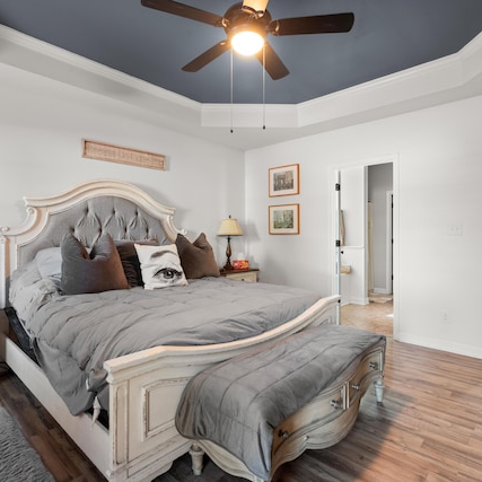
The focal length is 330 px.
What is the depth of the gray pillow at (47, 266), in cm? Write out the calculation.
Opposite edges: (55, 246), (55, 282)
Actual size ≈ 28.5 cm
Apparent size = 282 - 246 = 36 px
Distance = focal length * actual size / apparent size = 330 * 28.5 / 36 = 261.2 cm
